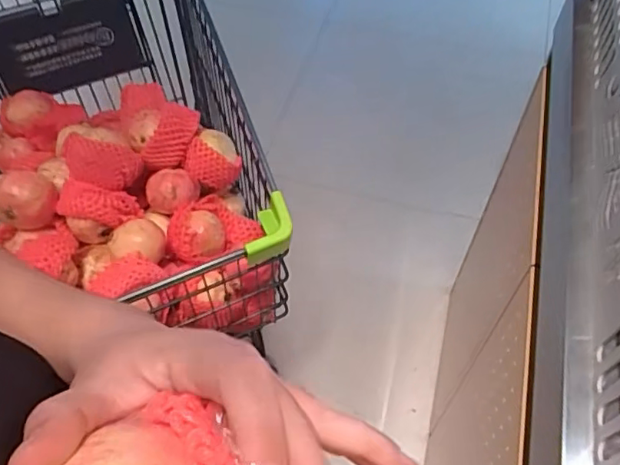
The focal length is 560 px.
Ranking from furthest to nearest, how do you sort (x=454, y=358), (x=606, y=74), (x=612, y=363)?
(x=454, y=358) > (x=606, y=74) > (x=612, y=363)

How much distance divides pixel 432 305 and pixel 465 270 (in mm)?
128

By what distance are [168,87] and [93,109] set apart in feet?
0.514

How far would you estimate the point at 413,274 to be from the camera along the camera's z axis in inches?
60.50

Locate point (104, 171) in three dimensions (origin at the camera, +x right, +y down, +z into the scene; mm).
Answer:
(-287, -85, 777)

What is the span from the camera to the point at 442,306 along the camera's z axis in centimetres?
147.1

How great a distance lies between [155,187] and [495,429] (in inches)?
27.69

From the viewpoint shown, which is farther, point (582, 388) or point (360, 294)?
point (360, 294)

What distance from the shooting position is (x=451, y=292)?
4.847ft

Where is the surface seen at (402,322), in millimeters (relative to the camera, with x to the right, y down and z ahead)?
(242, 236, 1472)

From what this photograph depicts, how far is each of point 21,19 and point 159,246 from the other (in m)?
0.533

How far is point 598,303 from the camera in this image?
458mm

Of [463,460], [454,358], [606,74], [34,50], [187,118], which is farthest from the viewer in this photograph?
[454,358]

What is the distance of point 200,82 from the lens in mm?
1087

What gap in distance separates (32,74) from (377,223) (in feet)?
3.215

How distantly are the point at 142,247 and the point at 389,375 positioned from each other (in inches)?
32.52

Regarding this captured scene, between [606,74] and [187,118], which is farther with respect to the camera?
[187,118]

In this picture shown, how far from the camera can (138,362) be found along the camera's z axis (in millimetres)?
213

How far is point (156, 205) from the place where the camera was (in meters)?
0.812

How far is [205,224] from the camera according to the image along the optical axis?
0.789m

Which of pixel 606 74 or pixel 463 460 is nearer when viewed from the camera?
pixel 606 74

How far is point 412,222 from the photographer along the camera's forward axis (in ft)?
5.346

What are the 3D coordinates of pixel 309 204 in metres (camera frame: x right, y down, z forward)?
(-0.003, -0.085, 1.672)
